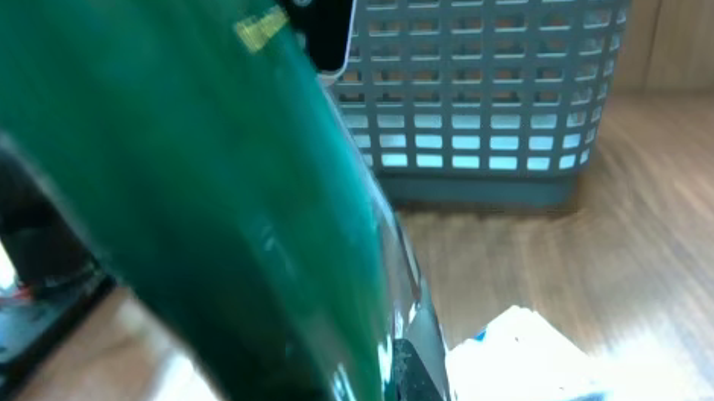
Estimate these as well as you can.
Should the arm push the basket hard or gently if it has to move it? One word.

Gently

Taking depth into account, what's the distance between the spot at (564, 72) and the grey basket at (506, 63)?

I'd say 5.0 cm.

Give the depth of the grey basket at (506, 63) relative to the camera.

Roughly 41.6 cm from the viewpoint.

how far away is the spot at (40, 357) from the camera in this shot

It's roughly 37.8 cm from the lens.

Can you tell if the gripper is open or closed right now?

No, the blurry green object up close blocks the view, so I can't tell.

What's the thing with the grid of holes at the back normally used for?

It's a basket, normally used for storing or carrying things.

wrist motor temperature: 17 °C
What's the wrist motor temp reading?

17 °C

